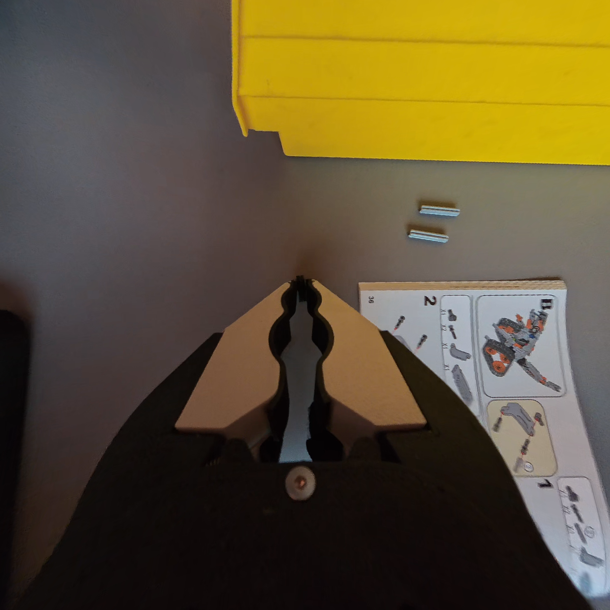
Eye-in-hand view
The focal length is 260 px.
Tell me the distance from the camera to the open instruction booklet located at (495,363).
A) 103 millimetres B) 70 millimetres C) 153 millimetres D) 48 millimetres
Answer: C
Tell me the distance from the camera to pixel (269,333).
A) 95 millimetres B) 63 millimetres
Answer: A
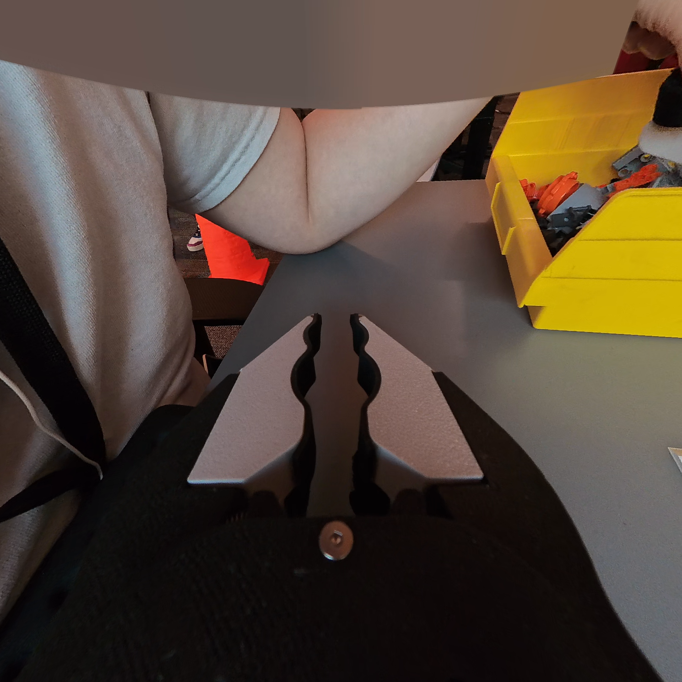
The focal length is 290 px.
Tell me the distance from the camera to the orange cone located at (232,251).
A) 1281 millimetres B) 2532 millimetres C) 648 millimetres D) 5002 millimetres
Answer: A
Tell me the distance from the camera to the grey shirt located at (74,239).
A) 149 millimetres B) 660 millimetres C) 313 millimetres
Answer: A
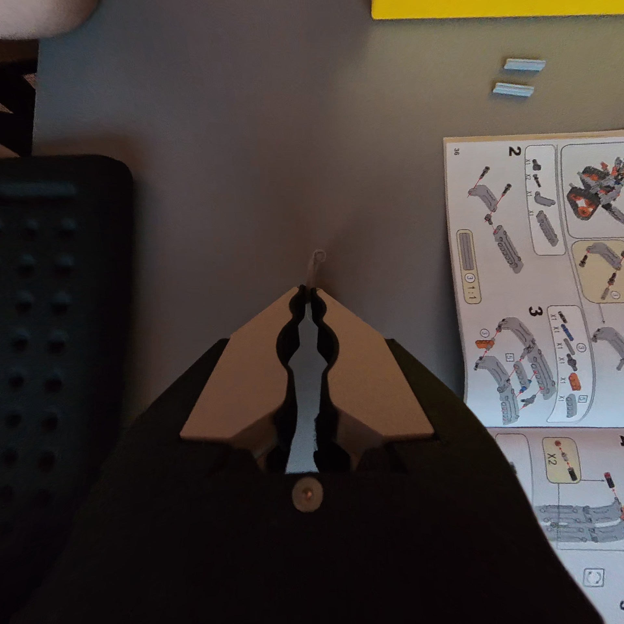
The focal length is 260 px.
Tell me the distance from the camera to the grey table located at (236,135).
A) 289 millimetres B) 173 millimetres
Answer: B
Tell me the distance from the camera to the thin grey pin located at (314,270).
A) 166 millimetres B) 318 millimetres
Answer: A
